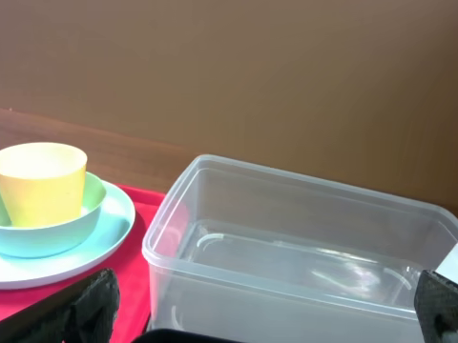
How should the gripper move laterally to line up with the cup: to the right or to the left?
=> Left.
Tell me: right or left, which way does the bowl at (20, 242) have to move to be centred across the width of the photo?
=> Right.
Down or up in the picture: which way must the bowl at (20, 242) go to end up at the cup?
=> Up.
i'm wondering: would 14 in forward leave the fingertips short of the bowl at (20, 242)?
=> Nope.
